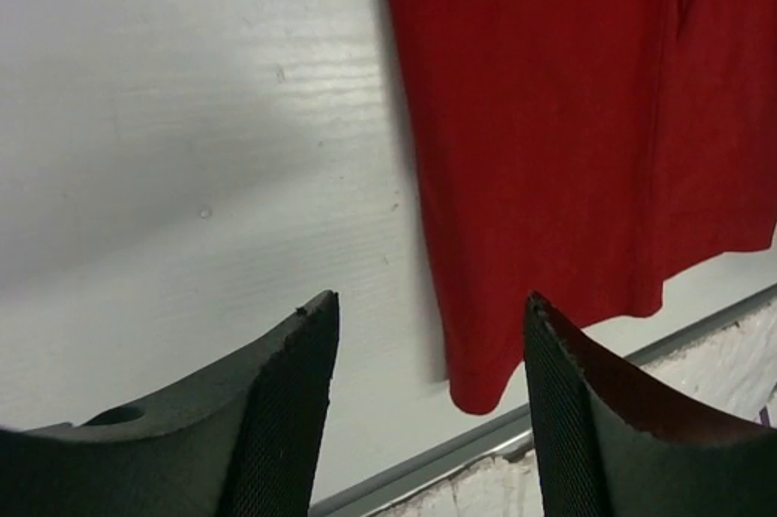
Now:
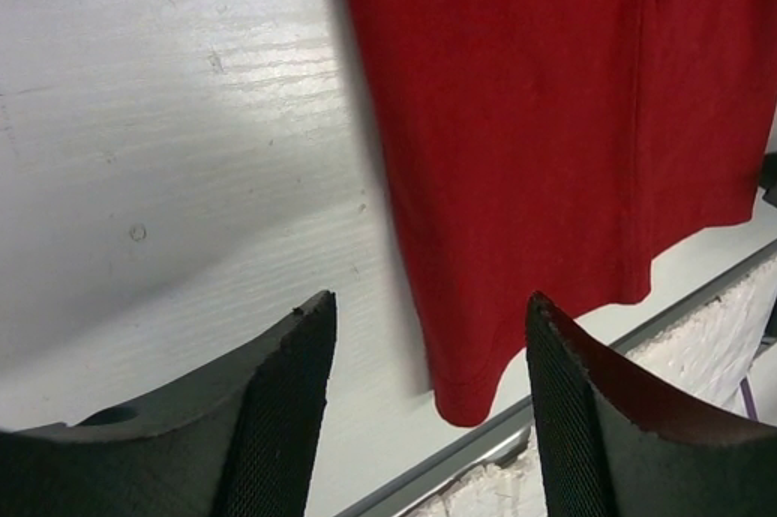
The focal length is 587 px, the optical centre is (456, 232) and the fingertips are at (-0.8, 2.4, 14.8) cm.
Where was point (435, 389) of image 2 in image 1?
[450, 378]
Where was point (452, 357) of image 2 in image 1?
[467, 349]
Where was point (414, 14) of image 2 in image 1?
[450, 38]
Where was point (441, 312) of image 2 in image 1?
[460, 306]
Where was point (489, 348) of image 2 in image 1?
[502, 344]
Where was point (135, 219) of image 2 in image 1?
[204, 200]
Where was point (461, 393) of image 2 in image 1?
[474, 383]
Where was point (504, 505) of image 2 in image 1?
[510, 499]
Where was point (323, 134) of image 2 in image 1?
[365, 139]
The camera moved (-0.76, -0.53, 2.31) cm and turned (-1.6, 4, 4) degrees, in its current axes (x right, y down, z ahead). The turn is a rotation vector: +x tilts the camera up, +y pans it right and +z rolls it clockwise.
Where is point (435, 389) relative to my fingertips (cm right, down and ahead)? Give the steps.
In image 1: (450, 378)
Lens distortion: small
With the camera's turn undone = (450, 378) rotated by (1.6, -4, -4) degrees = (419, 363)
Parallax in y = 363 - 389 = -26 px
Pixels from centre = 363 - 232 = 131 px
Depth = (focal length × move down - pixels from centre × move ahead) / parallax = (587 × (-0.53) - 131 × 2.31) / (-26) = (-311.11 - 302.61) / (-26) = -613.72 / (-26) = 23.6 cm
Right of the camera = (x - centre x) × depth / focal length = (435 - 456) × 23.6 / 587 = -0.8 cm
Down from the camera = (y - centre y) × depth / focal length = (389 - 232) × 23.6 / 587 = 6.3 cm
Offset = (right, down, depth) - fingertips = (-0.8, 6.3, 23.6) - (-0.8, 2.4, 14.8) = (0.0, 3.9, 8.8) cm
Is that point where the fingertips would close? no
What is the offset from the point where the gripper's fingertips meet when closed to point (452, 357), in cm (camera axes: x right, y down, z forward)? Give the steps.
In image 1: (467, 349)
Lens distortion: small
With the camera's turn undone = (467, 349) rotated by (1.6, -4, -4) degrees = (434, 333)
Parallax in y = 333 - 357 = -24 px
Pixels from centre = 333 - 232 = 101 px
Depth = (focal length × move down - pixels from centre × move ahead) / parallax = (587 × (-0.53) - 101 × 2.31) / (-24) = (-311.11 - 233.31) / (-24) = -544.42 / (-24) = 22.7 cm
Right of the camera = (x - centre x) × depth / focal length = (452 - 456) × 22.7 / 587 = -0.2 cm
Down from the camera = (y - centre y) × depth / focal length = (357 - 232) × 22.7 / 587 = 4.8 cm
Offset = (right, down, depth) - fingertips = (-0.2, 4.8, 22.7) - (-0.8, 2.4, 14.8) = (0.6, 2.4, 7.9) cm
Is that point where the fingertips would close? no
